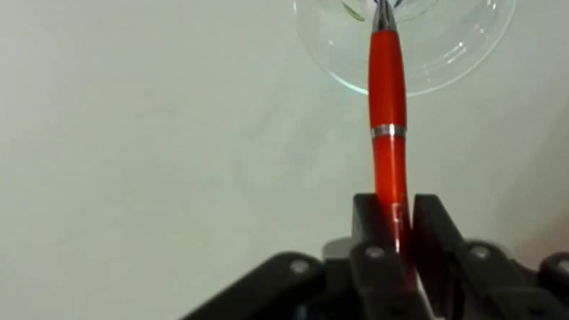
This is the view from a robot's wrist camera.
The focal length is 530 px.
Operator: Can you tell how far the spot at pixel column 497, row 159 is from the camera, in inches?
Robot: 13.7 in.
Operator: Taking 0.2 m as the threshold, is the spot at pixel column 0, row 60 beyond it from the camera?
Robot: Yes.
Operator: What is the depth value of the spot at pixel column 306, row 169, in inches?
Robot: 14.3 in.
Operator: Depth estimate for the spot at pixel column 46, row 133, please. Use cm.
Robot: 36.1 cm.
